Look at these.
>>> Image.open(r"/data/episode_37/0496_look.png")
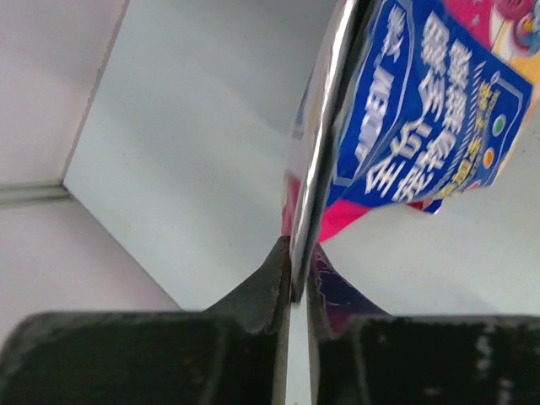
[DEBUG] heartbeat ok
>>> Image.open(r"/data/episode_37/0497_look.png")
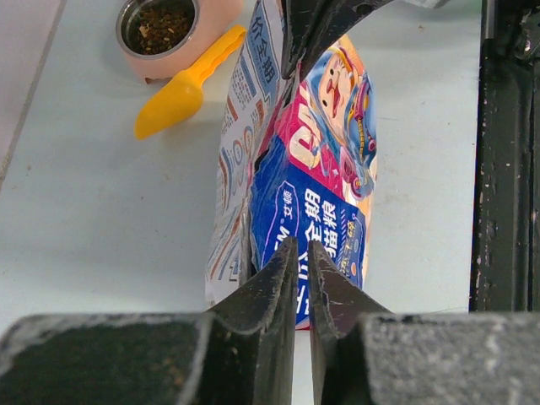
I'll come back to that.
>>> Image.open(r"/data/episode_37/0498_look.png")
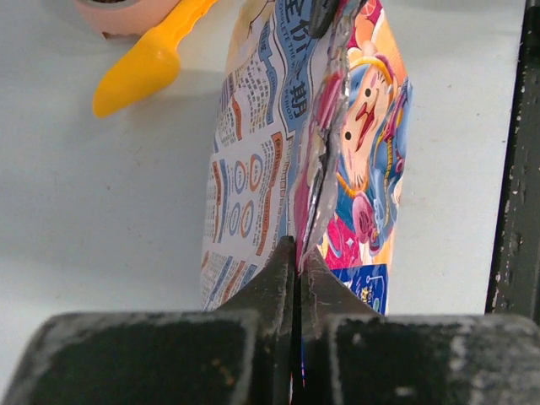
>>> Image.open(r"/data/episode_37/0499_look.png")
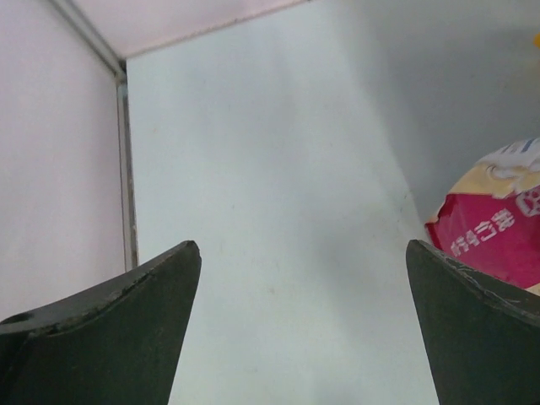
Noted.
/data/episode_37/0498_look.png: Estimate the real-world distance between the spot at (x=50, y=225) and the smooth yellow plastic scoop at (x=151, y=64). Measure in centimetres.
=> 23.5 centimeters
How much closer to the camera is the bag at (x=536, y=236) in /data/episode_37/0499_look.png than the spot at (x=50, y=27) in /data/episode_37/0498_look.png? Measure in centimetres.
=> 24.6 centimeters
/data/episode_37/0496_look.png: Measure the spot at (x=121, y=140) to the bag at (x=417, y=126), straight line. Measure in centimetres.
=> 53.5 centimeters
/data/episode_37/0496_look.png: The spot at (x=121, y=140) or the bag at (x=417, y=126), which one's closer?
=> the bag at (x=417, y=126)
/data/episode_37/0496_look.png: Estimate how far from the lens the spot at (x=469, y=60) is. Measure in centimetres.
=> 16.4 centimeters
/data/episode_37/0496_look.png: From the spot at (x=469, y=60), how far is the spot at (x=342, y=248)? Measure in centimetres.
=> 28.7 centimeters
